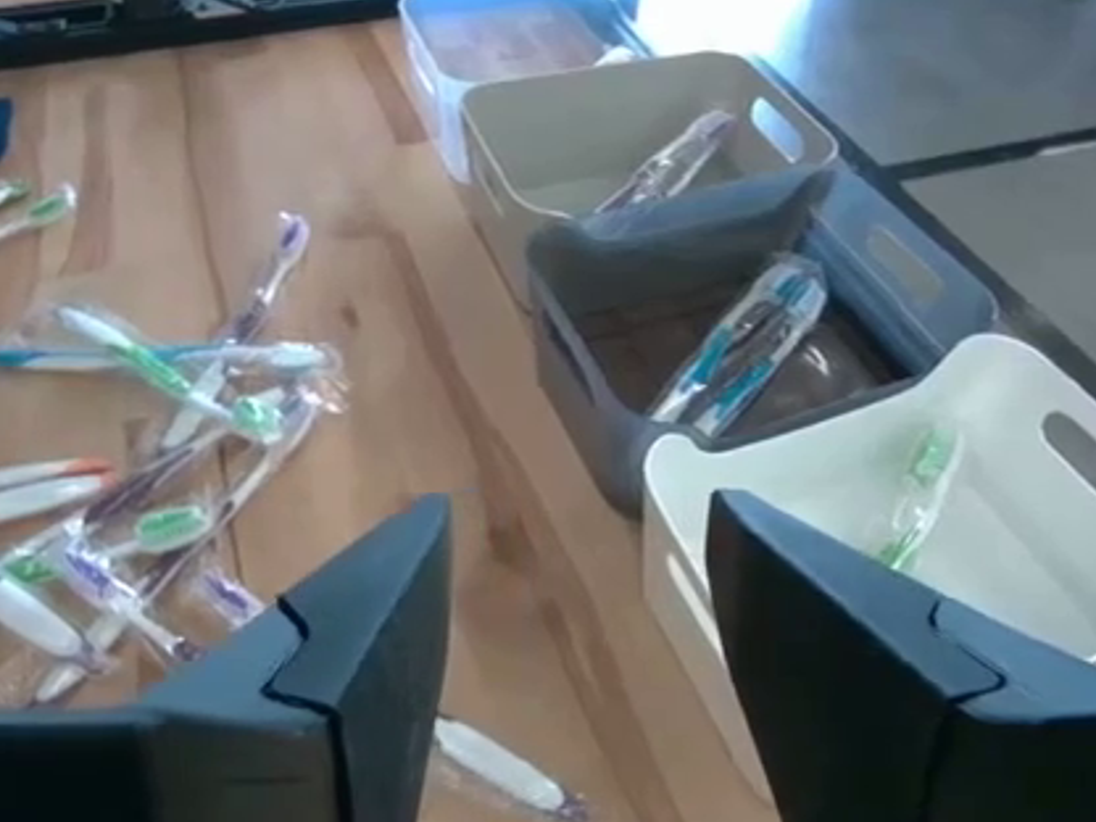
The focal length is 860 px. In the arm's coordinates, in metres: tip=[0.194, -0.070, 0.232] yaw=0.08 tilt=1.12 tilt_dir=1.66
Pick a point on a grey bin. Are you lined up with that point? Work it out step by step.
Grey bin: pixel (636, 291)
Spot straight below the gripper: below the image
Offset right in the image ~ 0.052 m
Offset up in the image ~ 0.310 m
Image right, in the arm's axes = (cos(yaw), sin(yaw)) = (cos(0.08), sin(0.08)) = (0.997, 0.080)
Image up, in the arm's axes = (-sin(yaw), cos(yaw)) = (-0.080, 0.997)
Move = offset right * image right + offset up * image up = 0.052 * (0.997, 0.080) + 0.310 * (-0.080, 0.997) = (0.027, 0.313) m
Target = tip + move = (0.194, -0.070) + (0.027, 0.313) = (0.221, 0.243) m
Distance to move = sqrt(0.027**2 + 0.313**2) = 0.314 m
Lined up (within 0.02 m)? 0.314 >= 0.02, so no
